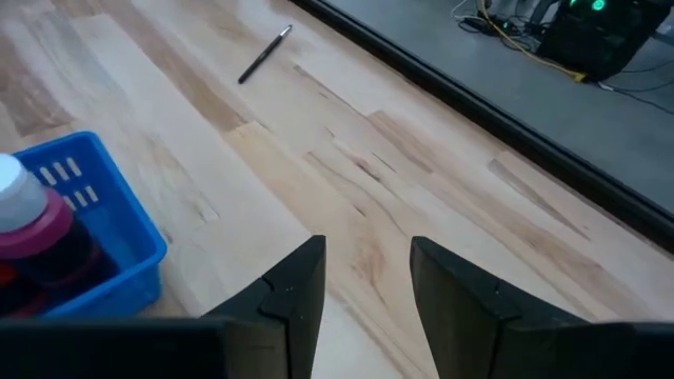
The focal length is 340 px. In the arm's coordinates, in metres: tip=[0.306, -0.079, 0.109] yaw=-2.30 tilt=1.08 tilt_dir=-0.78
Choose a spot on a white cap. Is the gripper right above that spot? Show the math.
White cap: at (24, 200)
Spot straight below the gripper: (333, 360)
Offset right in the picture ≈ -0.140 m
Offset up in the picture ≈ 0.032 m
Picture right, in the arm's axes = (cos(yaw), sin(yaw)) = (cos(-2.30), sin(-2.30)) = (-0.666, -0.746)
Picture up, in the arm's axes = (-sin(yaw), cos(yaw)) = (0.746, -0.666)
Move = offset right × picture right + offset up × picture up = -0.140 × (-0.666, -0.746) + 0.032 × (0.746, -0.666) = (0.117, 0.083) m
Target = tip + move = (0.306, -0.079) + (0.117, 0.083) = (0.423, 0.004) m
Length of the move = √(0.117² + 0.083²) = 0.143 m
Lined up (within 0.02 m)? 0.143 ≥ 0.02, so no
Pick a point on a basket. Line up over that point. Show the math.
Basket: at (71, 163)
Spot straight below the gripper: (333, 360)
Offset right in the picture ≈ -0.178 m
Offset up in the picture ≈ 0.100 m
Picture right, in the arm's axes = (cos(yaw), sin(yaw)) = (cos(-2.30), sin(-2.30)) = (-0.666, -0.746)
Picture up, in the arm's axes = (-sin(yaw), cos(yaw)) = (0.746, -0.666)
Move = offset right × picture right + offset up × picture up = -0.178 × (-0.666, -0.746) + 0.100 × (0.746, -0.666) = (0.193, 0.066) m
Target = tip + move = (0.306, -0.079) + (0.193, 0.066) = (0.499, -0.013) m
Length of the move = √(0.193² + 0.066²) = 0.204 m
Lined up already (within 0.02 m)? 0.204 ≥ 0.02, so no
